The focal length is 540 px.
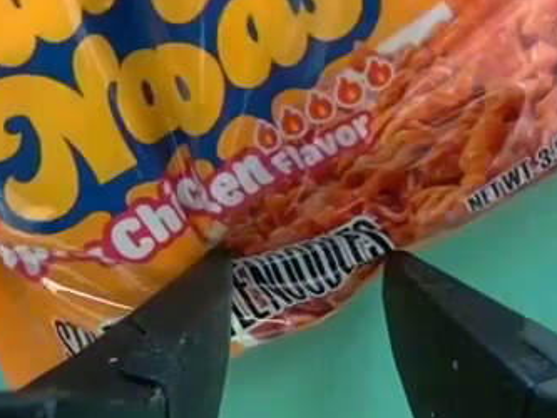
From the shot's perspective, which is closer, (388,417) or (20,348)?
(20,348)

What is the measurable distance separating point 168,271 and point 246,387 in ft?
0.141

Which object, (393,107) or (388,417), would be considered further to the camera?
(388,417)

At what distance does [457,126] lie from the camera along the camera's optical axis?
0.089 metres

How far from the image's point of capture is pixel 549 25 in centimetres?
8.7

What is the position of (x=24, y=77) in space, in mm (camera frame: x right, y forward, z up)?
(-37, 78, 19)

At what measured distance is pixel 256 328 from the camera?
103 mm

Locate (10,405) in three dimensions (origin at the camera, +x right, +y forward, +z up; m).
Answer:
(-0.017, 0.035, -0.013)

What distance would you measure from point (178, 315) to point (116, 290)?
23mm

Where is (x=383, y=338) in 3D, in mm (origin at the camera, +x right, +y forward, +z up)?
(23, 122, -29)

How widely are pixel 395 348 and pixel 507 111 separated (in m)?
0.046

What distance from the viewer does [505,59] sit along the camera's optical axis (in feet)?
0.283

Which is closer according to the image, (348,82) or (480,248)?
(348,82)

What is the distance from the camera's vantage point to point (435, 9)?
0.082 meters

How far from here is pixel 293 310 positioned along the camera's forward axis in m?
0.101

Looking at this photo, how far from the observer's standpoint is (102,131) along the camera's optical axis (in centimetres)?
8.4

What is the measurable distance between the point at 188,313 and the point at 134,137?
2.9 cm

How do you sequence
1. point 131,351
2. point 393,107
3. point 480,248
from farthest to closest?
point 480,248, point 393,107, point 131,351

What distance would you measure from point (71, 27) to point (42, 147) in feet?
0.062

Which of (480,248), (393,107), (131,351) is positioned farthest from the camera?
(480,248)

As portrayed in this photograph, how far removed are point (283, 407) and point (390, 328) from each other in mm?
36

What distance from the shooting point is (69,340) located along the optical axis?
0.325 feet

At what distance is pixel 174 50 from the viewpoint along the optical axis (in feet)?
0.266
